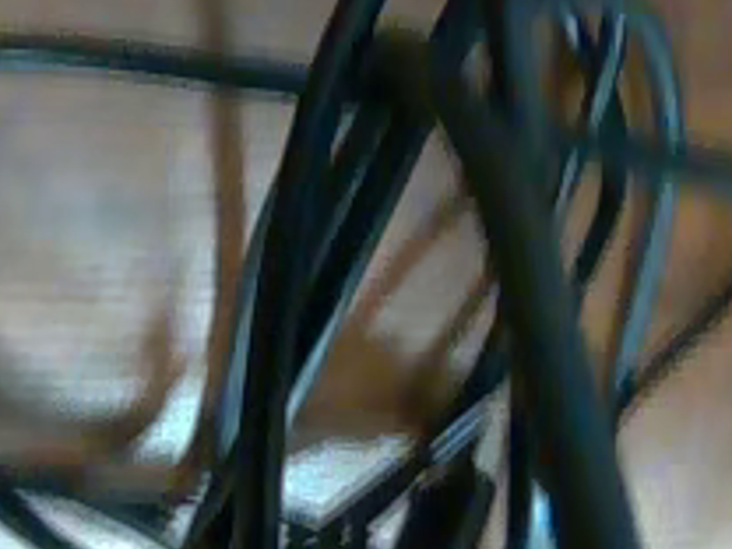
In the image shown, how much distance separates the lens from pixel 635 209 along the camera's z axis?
175 mm

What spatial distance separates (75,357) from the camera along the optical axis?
0.136 m

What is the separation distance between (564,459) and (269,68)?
0.220 ft

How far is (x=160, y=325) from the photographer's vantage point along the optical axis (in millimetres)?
140

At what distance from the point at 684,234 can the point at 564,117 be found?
0.038 m

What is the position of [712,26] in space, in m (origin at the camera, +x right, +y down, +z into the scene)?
(0.049, -0.036, 0.165)

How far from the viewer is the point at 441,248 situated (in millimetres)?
159

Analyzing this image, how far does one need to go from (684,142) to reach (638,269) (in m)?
0.022

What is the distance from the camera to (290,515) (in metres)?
0.168

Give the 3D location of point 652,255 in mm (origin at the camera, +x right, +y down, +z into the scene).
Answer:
(44, -3, 183)

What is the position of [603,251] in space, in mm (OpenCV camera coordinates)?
(36, -4, 177)

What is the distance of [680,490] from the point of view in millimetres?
220

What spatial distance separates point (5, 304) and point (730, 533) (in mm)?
164

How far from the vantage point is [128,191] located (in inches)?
5.08

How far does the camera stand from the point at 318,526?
0.172m

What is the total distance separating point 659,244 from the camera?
0.182 meters
